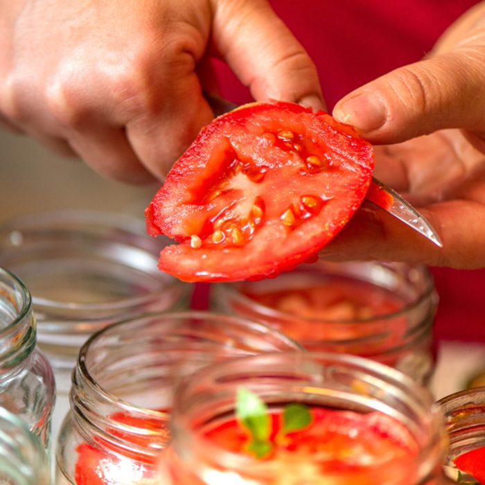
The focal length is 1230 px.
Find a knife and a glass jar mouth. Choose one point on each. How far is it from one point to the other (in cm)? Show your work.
Knife: pixel (372, 194), depth ≈ 45.0 cm
Glass jar mouth: pixel (295, 391), depth ≈ 36.7 cm
Difference across the image ≈ 7.0 cm
Depth difference = 45.0 - 36.7 = 8.3 cm
Distance = √(difference across the image² + depth difference²) = √(7.0² + 8.3²) = 10.9 cm
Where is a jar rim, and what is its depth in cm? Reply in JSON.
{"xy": [345, 360], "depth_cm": 36.7}
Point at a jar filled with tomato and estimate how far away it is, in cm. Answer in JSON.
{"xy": [303, 423], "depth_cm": 35.1}
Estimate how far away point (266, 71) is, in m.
0.52
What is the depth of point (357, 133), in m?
0.45
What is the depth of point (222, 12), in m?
0.53
